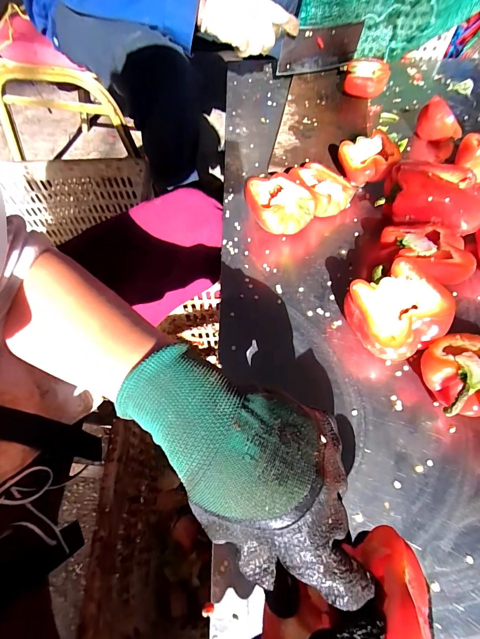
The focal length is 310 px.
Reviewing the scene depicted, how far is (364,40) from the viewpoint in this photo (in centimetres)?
74.9

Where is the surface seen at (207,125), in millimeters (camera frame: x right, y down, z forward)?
(-133, -803, 1273)

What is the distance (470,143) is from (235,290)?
1.493ft

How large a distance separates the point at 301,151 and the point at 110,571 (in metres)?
0.66

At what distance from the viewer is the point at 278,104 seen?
2.151 ft

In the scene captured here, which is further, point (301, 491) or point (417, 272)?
point (417, 272)

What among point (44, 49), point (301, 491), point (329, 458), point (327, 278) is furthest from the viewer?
point (44, 49)

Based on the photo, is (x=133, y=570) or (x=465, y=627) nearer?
(x=465, y=627)

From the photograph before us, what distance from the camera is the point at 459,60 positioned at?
83.1 centimetres

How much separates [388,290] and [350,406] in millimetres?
133

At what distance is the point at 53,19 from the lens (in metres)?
0.62

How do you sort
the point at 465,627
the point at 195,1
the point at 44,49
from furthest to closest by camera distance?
the point at 44,49 → the point at 195,1 → the point at 465,627

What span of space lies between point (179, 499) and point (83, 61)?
90.8 cm

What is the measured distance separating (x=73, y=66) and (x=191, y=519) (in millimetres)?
987

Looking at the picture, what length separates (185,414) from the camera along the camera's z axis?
17.6 centimetres

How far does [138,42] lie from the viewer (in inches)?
19.52

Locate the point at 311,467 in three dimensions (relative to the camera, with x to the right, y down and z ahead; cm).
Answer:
(3.9, 8.0, 16.6)

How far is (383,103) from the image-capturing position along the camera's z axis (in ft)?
2.20

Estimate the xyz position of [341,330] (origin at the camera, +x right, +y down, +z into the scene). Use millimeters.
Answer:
(123, 14, 372)

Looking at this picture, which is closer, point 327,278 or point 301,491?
point 301,491

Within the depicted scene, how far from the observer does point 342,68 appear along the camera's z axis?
0.68 meters

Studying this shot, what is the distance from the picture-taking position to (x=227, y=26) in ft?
1.77

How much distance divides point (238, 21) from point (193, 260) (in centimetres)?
44.0
